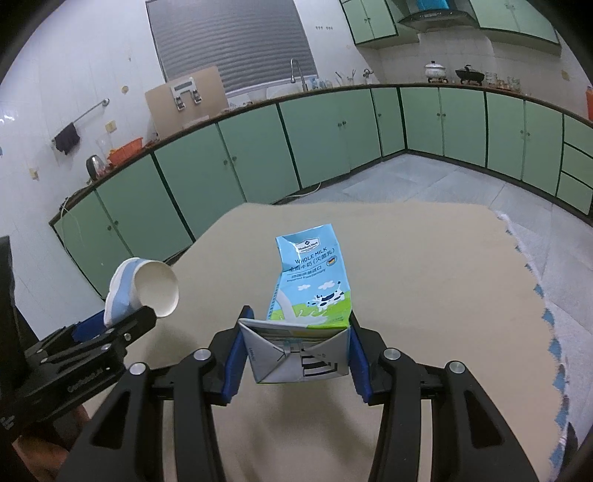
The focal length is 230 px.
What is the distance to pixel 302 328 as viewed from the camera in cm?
9.6

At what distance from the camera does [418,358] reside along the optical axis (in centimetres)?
15.4

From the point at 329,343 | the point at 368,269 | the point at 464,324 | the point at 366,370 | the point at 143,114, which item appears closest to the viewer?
the point at 366,370

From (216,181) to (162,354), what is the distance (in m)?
1.347

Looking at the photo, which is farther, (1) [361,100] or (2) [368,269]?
(1) [361,100]

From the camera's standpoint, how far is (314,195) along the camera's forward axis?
1.718 metres

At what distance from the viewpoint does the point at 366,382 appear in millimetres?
67

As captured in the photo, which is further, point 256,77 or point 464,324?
point 256,77

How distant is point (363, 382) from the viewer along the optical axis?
6.9 cm

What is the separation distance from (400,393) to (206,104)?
1769 millimetres

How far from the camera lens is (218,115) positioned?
1194 millimetres

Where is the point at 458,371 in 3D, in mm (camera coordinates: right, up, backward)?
(58, -42, -57)

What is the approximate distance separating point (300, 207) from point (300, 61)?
86.02 inches

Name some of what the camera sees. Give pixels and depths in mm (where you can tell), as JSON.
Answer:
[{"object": "table", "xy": [426, 297], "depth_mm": 198}, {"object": "squashed blue milk carton", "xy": [311, 289], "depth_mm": 136}, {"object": "patterned cloth", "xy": [548, 317]}]

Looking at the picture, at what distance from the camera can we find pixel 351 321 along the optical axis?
103mm

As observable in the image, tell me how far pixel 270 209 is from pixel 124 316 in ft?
1.139

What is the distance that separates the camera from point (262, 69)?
1.556 meters

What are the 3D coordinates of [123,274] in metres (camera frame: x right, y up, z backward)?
(-0.158, -0.020, -0.164)
